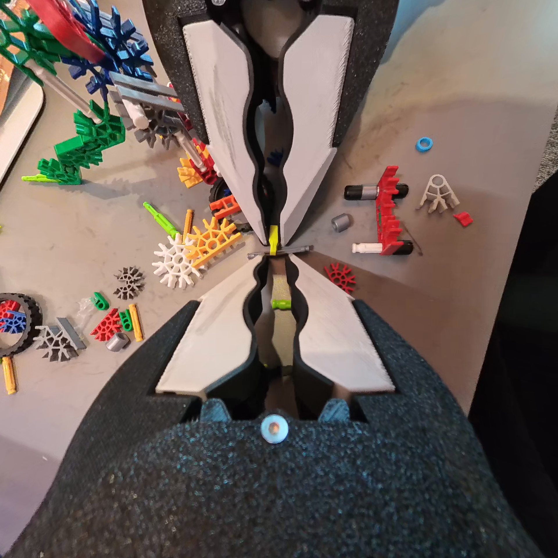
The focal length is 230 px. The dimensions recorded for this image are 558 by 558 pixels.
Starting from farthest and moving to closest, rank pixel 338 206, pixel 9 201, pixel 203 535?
pixel 9 201, pixel 338 206, pixel 203 535

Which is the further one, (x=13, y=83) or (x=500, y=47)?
(x=13, y=83)

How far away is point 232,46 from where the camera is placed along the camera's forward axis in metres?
0.091

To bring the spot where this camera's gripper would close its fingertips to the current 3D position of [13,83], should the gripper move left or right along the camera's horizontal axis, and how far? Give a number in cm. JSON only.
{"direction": "left", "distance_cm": 22.5}

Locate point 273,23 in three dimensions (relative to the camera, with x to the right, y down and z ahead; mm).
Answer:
(-2, -109, 100)

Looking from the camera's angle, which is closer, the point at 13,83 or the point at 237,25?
the point at 237,25

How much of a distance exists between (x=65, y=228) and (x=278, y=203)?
16.5cm

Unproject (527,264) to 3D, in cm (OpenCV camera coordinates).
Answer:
(14.3, -0.9, 13.4)

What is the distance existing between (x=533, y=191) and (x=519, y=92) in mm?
71

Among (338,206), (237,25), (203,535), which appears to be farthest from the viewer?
(338,206)

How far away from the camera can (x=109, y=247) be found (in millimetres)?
172

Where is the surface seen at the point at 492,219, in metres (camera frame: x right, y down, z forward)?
(0.132, -0.037, 0.145)

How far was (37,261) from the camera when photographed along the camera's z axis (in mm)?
176

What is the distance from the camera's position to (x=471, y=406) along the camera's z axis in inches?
5.17

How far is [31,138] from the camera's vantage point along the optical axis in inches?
7.83

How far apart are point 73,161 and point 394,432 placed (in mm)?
224

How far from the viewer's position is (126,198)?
0.583 ft

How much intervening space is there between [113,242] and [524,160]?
283 millimetres

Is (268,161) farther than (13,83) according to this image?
No

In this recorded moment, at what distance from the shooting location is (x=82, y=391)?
0.154m

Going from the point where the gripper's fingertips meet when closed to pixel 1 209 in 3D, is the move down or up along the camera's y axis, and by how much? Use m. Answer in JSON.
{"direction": "up", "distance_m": 0.040}

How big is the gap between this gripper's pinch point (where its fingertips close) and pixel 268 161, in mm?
71

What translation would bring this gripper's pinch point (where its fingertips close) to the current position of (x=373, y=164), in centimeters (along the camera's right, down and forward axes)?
(6.5, -6.3, 0.9)

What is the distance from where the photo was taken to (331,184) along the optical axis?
16.1 cm

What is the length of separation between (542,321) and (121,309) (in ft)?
0.802

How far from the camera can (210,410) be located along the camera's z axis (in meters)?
0.058

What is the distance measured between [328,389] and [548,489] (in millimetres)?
123
